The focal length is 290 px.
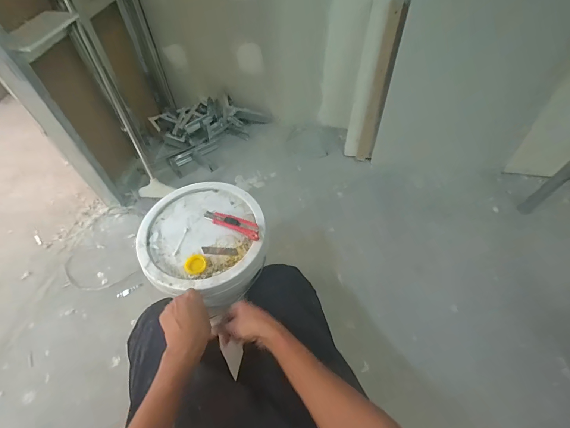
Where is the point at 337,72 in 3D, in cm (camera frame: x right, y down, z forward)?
(20.7, -56.3, 114.3)

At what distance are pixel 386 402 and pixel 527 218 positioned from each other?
81.1 cm

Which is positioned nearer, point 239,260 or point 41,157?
point 239,260

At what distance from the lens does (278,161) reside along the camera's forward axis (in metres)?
1.267

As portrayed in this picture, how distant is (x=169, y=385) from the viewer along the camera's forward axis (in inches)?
15.83

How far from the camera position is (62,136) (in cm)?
87.3

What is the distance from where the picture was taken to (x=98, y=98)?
107.8 cm

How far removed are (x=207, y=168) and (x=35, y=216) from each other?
0.693m

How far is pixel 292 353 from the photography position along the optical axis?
1.510 feet

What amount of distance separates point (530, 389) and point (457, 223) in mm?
561

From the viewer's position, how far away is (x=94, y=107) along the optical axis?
3.563 ft

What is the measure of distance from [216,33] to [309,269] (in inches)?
40.29

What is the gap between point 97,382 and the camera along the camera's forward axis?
2.608ft

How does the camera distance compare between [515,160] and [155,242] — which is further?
[515,160]

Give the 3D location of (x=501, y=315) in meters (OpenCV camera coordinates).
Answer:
(0.689, 0.320, 0.910)

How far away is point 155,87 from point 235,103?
0.362m

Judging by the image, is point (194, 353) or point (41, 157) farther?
point (41, 157)

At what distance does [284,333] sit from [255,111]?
1.135m

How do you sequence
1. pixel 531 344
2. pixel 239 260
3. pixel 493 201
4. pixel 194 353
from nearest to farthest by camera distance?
1. pixel 194 353
2. pixel 239 260
3. pixel 531 344
4. pixel 493 201

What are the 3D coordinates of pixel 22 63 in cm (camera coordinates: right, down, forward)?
(-63.5, -36.4, 69.4)

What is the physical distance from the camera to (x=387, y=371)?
0.796 metres

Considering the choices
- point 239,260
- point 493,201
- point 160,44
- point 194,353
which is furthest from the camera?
point 160,44

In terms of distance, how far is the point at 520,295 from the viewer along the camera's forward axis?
0.896 m
